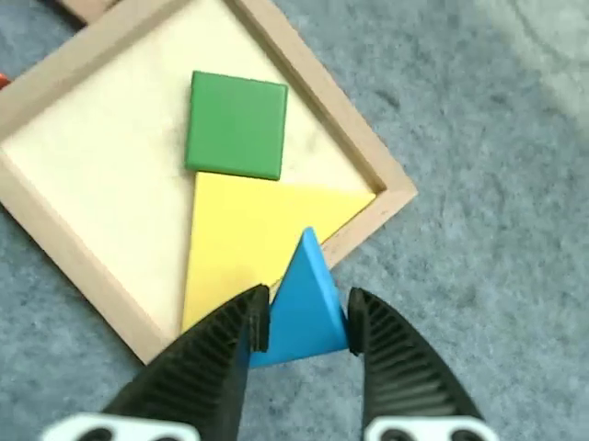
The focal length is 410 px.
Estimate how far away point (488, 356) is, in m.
0.178
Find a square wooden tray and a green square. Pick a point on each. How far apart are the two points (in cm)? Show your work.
Square wooden tray: pixel (386, 187), depth: about 16.3 cm
Green square: pixel (236, 125), depth: about 15.2 cm
Gap across the image: about 6.1 cm
Depth gap = 16.3 - 15.2 = 1.1 cm
Total distance = sqrt(gap across the image^2 + depth gap^2) = sqrt(6.1^2 + 1.1^2) = 6.2 cm
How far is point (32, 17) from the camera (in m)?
0.151
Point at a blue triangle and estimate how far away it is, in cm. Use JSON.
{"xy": [306, 321], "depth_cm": 11.8}
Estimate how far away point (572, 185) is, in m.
0.185
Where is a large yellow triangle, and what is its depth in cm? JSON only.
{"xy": [240, 240], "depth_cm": 15.3}
